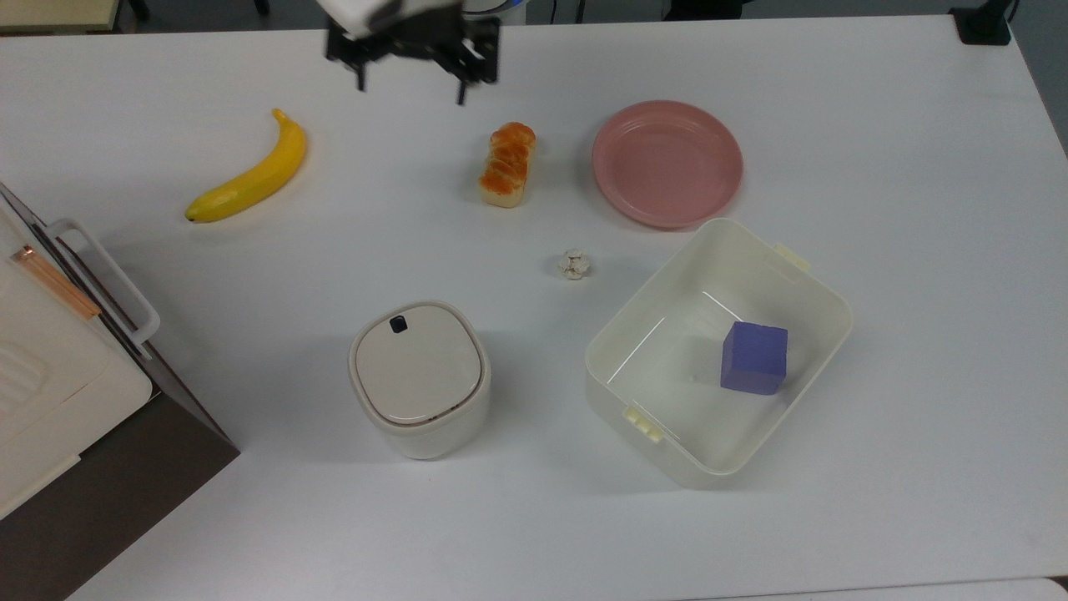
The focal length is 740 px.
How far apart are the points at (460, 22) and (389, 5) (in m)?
0.118
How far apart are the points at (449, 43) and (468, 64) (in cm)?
4.5
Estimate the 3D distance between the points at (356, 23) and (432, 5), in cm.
6.9
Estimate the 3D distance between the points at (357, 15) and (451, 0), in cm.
8.7
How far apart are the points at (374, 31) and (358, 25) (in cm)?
11.0
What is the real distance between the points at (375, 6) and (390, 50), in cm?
12.1
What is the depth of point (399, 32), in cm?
57.7
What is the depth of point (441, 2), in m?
0.554
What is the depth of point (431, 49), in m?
0.621
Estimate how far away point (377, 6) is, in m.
0.510
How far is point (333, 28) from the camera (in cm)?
61.5
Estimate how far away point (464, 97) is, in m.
0.705
